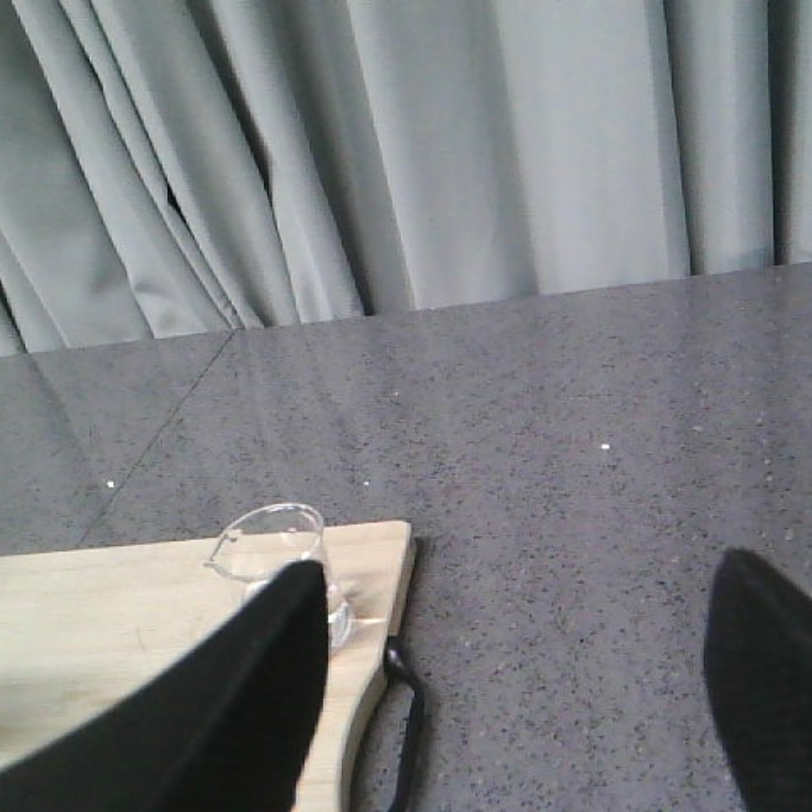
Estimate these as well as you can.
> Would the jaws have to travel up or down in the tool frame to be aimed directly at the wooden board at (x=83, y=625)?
down
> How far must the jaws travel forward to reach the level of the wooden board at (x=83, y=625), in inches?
around 10.4 inches
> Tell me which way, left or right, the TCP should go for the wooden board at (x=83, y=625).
left
